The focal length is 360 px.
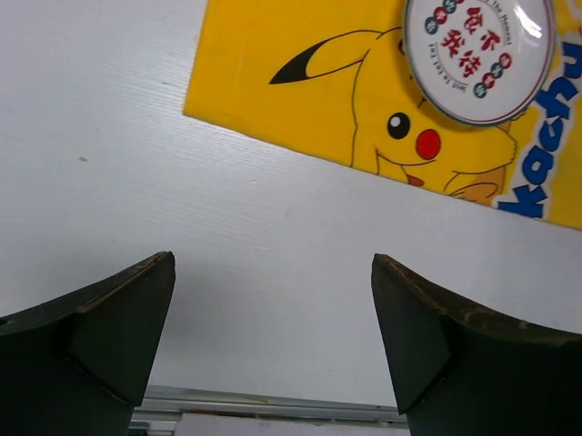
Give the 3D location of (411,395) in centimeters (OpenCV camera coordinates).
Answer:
(3.7, 5.0, 10.2)

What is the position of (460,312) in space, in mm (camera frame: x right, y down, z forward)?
(42, 22, 84)

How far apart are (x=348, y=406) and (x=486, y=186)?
0.315m

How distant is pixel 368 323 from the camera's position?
417 millimetres

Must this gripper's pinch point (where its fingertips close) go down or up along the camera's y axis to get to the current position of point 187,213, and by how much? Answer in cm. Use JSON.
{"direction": "up", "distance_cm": 2.4}

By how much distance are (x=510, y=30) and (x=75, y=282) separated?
21.48 inches

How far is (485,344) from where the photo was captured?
64 mm

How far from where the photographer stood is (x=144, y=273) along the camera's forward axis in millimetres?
118

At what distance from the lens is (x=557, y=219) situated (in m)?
0.468

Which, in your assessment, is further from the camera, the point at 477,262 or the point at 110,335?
the point at 477,262

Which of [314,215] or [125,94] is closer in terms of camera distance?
[125,94]

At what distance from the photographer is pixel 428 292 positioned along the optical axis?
9.8cm

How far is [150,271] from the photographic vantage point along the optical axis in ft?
0.405

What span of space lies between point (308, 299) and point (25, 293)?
27.4 cm

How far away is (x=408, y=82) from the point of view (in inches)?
15.43

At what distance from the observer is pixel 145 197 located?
34.0cm

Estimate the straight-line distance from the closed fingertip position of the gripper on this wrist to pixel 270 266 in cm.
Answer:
23.2

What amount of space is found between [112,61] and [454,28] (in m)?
0.361

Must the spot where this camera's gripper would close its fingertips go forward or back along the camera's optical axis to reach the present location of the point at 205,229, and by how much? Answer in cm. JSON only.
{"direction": "forward", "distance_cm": 20.8}

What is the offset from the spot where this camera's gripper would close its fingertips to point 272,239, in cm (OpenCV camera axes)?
(-0.7, 0.2, 22.6)

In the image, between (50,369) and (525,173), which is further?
(525,173)

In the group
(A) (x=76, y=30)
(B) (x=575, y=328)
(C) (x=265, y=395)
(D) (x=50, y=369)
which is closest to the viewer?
(D) (x=50, y=369)

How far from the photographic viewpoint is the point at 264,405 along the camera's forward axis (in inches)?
15.59

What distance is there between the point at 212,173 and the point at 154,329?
0.795 feet

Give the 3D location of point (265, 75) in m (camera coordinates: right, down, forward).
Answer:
(-0.019, -0.144, 0.352)

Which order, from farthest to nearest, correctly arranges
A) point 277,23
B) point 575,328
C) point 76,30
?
point 575,328, point 277,23, point 76,30
